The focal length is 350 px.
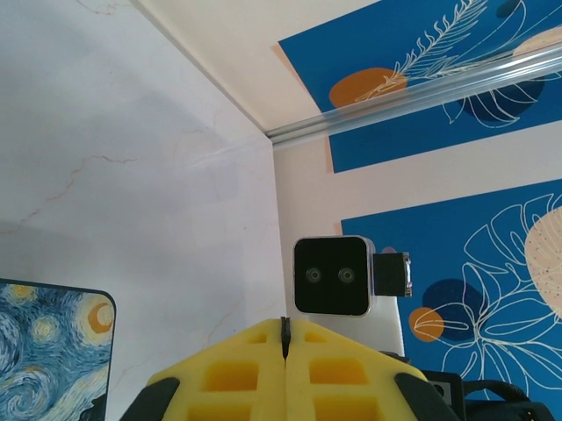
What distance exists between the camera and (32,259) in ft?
0.880

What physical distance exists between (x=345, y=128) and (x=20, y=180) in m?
0.673

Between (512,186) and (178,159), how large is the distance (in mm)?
607

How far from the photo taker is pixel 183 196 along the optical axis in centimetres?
46.4

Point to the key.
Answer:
(284, 323)

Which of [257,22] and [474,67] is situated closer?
[257,22]

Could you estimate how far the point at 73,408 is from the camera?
201mm

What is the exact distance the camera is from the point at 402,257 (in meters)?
0.182

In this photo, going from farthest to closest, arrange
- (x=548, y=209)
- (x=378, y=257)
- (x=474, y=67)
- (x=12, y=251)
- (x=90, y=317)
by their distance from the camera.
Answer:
(x=474, y=67) > (x=548, y=209) > (x=12, y=251) > (x=90, y=317) > (x=378, y=257)

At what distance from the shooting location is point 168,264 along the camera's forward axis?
410mm

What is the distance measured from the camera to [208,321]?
459mm

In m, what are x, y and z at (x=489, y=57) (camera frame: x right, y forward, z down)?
(0.409, 0.671, -0.300)

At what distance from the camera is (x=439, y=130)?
2.402ft

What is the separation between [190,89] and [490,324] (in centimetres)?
64.9

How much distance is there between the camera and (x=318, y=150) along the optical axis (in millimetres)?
836

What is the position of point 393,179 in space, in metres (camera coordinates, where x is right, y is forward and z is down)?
(0.243, 0.746, -0.066)

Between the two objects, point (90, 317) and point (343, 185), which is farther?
point (343, 185)

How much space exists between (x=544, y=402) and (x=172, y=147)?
27.43 inches
